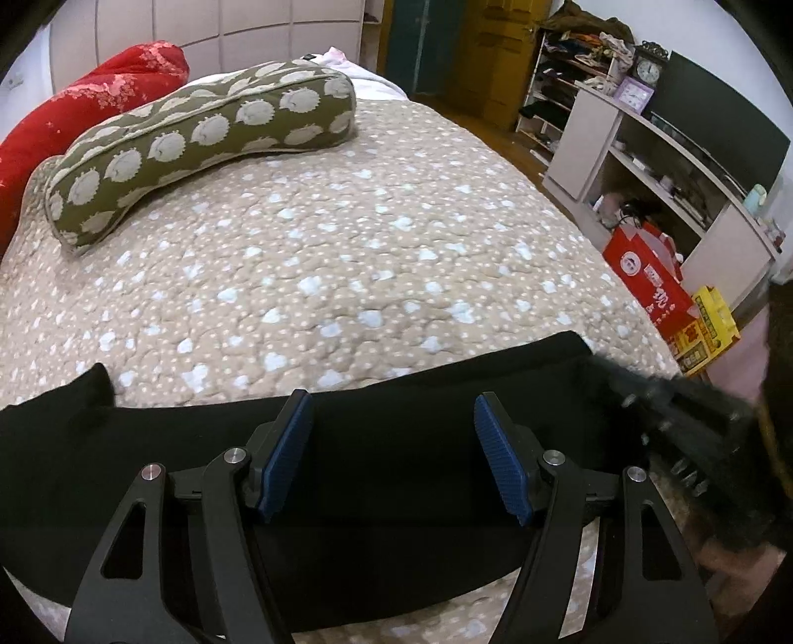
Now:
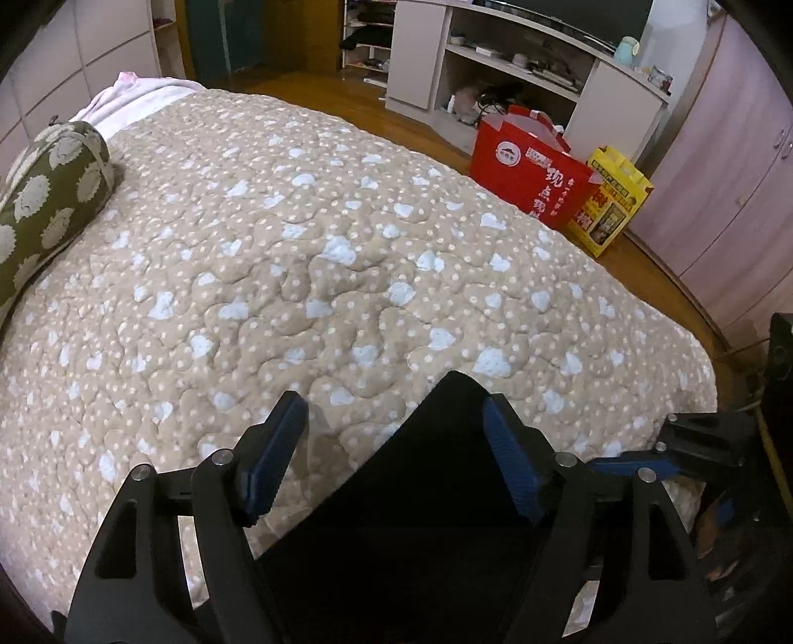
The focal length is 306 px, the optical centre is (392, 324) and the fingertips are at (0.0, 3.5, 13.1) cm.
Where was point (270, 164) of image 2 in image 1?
[486, 185]
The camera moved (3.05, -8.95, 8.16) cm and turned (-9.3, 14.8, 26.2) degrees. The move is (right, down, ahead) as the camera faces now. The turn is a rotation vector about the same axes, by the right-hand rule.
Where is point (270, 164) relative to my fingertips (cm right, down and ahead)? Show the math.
In image 1: (486, 185)
Lens distortion: too large to triangulate
Estimated depth ≈ 18.2 cm
Right of the camera ≈ -8.6 cm
Down from the camera ≈ -11.3 cm
Offset = (right, down, depth) - fingertips = (-8.6, -11.3, 18.2) - (0.0, 3.5, 13.1) = (-8.6, -14.8, 5.1) cm
If I closed now, would that point be between the fingertips? no
